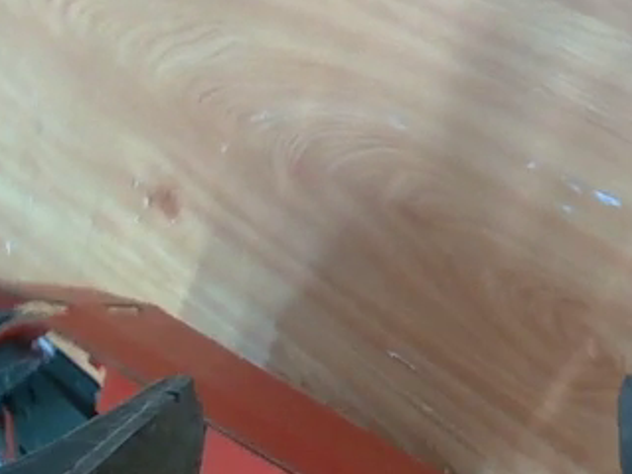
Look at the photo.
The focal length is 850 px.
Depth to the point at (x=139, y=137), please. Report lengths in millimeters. roughly 386 millimeters
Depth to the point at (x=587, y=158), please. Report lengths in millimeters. roughly 259 millimeters
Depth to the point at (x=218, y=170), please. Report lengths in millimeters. roughly 360 millimeters
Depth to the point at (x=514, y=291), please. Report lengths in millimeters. roughly 284 millimeters
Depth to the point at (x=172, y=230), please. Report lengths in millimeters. roughly 384 millimeters
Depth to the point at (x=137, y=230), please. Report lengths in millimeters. roughly 398 millimeters
